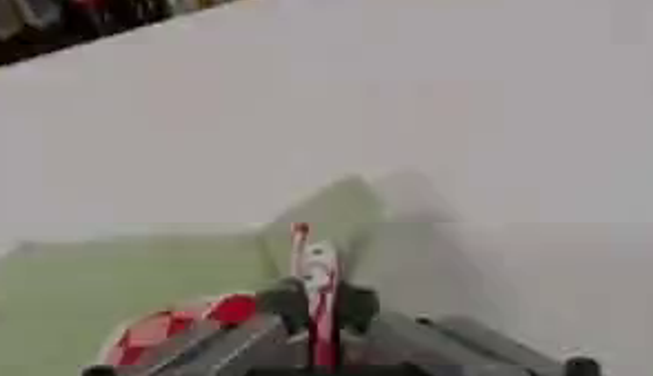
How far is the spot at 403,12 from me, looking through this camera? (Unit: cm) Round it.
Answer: 33cm
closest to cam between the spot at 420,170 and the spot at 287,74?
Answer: The spot at 420,170
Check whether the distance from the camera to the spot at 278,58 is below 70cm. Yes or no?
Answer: Yes
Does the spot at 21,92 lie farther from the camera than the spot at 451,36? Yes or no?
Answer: Yes
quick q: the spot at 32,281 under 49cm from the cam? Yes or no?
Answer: Yes
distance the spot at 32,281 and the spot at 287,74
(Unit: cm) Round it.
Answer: 13cm
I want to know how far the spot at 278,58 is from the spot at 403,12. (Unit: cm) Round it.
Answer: 6cm
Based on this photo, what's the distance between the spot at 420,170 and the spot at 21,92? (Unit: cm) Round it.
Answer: 21cm
